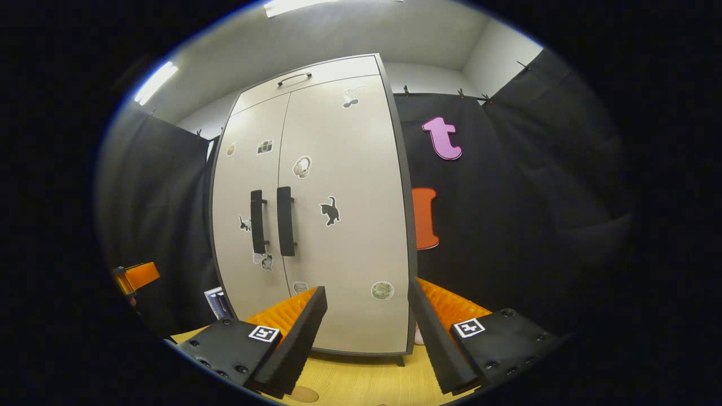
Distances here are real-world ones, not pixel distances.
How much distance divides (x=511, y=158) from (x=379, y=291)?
37.01 inches

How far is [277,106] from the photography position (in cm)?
35.9

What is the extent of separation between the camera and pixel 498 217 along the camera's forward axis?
69.6 cm

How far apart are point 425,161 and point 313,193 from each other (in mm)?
605

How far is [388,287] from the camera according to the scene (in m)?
0.294

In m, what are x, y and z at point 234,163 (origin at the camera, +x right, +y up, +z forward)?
(-0.317, 0.123, 0.357)

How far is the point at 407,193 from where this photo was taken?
30.5 cm

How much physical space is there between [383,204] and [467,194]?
616mm

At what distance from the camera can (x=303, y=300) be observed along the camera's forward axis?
0.388ft

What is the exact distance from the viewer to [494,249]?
2.265 ft

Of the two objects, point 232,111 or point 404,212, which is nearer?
point 404,212

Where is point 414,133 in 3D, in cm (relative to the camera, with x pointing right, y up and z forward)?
(24.9, 39.6, 76.2)

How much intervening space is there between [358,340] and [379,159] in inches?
16.93

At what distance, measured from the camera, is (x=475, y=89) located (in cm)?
99.8

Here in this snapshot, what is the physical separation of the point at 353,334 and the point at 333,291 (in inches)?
5.31

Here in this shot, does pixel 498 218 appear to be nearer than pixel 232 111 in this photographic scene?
No

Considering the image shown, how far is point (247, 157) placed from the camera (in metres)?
0.351

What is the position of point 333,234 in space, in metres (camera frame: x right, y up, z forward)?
(-0.049, -0.054, 0.310)

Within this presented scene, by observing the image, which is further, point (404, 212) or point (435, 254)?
point (435, 254)

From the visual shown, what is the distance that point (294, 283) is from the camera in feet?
1.028

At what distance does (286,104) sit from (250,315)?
62.7 centimetres

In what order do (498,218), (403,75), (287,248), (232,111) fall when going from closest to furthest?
1. (287,248)
2. (232,111)
3. (498,218)
4. (403,75)

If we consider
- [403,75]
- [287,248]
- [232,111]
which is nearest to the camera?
[287,248]
